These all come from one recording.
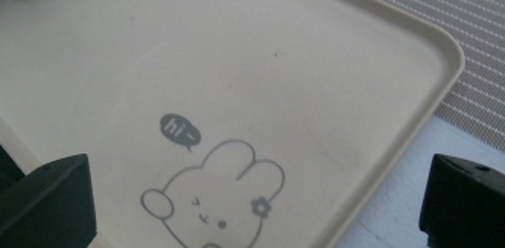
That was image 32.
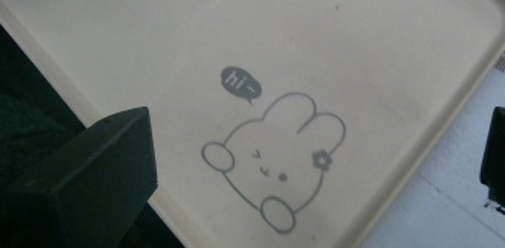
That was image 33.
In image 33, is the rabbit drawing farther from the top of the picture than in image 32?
no
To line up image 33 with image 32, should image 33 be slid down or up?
down
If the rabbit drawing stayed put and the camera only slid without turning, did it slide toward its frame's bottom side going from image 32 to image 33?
yes
